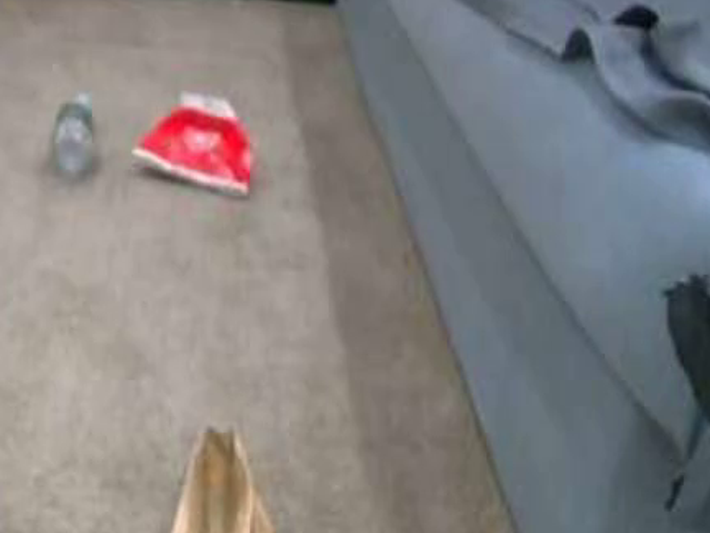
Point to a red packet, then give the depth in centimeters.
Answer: (196, 145), 110.4 centimeters
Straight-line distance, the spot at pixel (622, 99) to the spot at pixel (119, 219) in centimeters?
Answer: 66.6 centimeters
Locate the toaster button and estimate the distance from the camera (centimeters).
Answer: I don't see any toaster button in this image.
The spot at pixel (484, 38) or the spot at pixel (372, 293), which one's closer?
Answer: the spot at pixel (484, 38)
